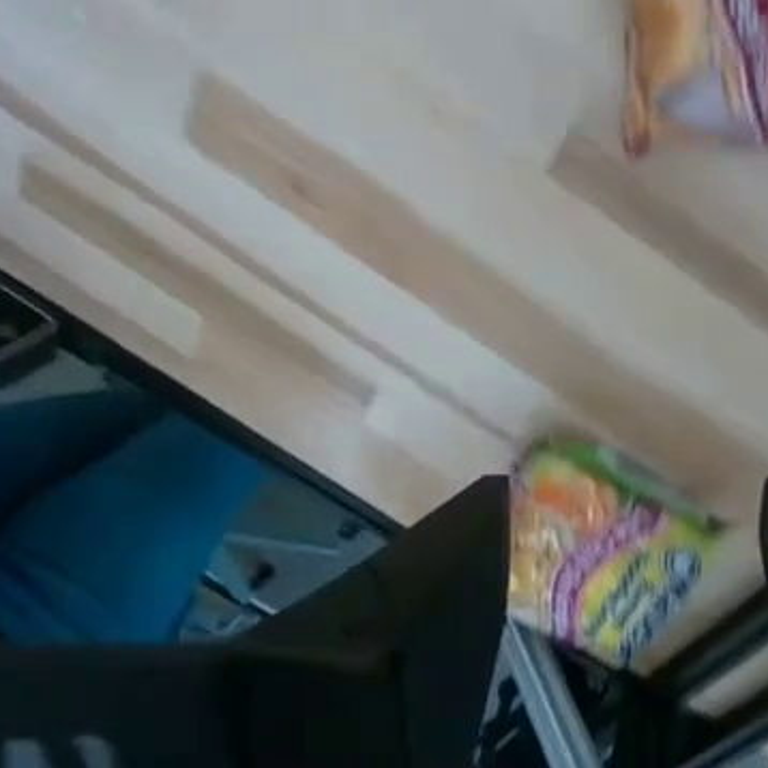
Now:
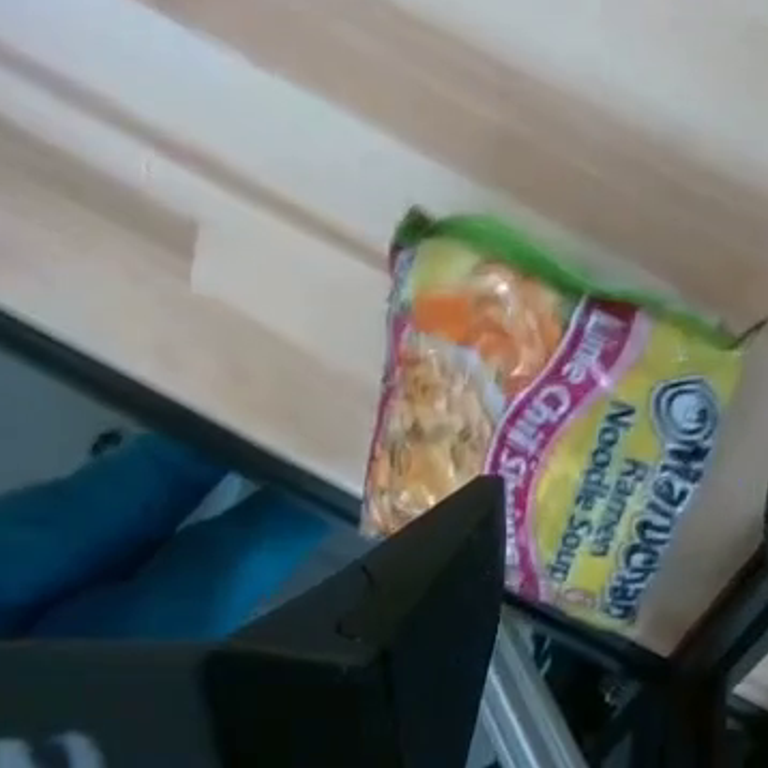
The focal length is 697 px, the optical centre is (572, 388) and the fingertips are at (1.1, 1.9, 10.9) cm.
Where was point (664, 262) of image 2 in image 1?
[679, 468]
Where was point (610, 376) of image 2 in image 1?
[641, 540]
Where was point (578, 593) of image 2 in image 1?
[600, 646]
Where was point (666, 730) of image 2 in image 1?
[639, 720]
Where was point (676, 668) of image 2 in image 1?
[652, 687]
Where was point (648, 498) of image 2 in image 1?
[652, 604]
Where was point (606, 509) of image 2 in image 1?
[625, 605]
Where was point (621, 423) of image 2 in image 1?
[642, 562]
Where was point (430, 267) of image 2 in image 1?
[546, 470]
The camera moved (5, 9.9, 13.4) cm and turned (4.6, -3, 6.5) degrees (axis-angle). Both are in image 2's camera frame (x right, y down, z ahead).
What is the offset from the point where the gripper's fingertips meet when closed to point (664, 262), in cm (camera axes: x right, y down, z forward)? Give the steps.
Same point in image 1: (679, 468)
Lens distortion: small
Without the rotation = (679, 468) rotated by (-4.6, 3, -6.5) degrees = (730, 511)
Disparity in y = 511 - 262 = 249 px
Pixels from centre = 511 - 388 = 123 px
Depth = (focal length * move down - pixels from centre * move ahead) / disparity = (697 * 9.9 - 123 * 13.4) / 249 = (6900.3 - 1648.2) / 249 = 5252.1 / 249 = 21.1 cm
Right of the camera = (x - centre x) * depth / focal length = (664 - 572) * 21.1 / 697 = 2.8 cm
Down from the camera = (y - centre y) * depth / focal length = (262 - 388) * 21.1 / 697 = -3.8 cm
From the fingertips = (right, down, depth) - fingertips = (2.8, -3.8, 21.1) - (1.1, 1.9, 10.9) = (1.7, -5.7, 10.2) cm
Would the fingertips close on that exact spot? no
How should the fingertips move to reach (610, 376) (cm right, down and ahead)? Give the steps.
Same point in image 1: (641, 540)
Lens distortion: small
Without the rotation = (641, 540) rotated by (-4.6, 3, -6.5) degrees = (700, 590)
Disparity in y = 590 - 376 = 214 px
Pixels from centre = 590 - 388 = 202 px
Depth = (focal length * move down - pixels from centre * move ahead) / disparity = (697 * 9.9 - 202 * 13.4) / 214 = (6900.3 - 2706.8) / 214 = 4193.5 / 214 = 19.6 cm
Right of the camera = (x - centre x) * depth / focal length = (610 - 572) * 19.6 / 697 = 1.1 cm
Down from the camera = (y - centre y) * depth / focal length = (376 - 388) * 19.6 / 697 = -0.3 cm
From the fingertips = (right, down, depth) - fingertips = (1.1, -0.3, 19.6) - (1.1, 1.9, 10.9) = (0.0, -2.2, 8.7) cm
Would the fingertips close on that exact spot? no
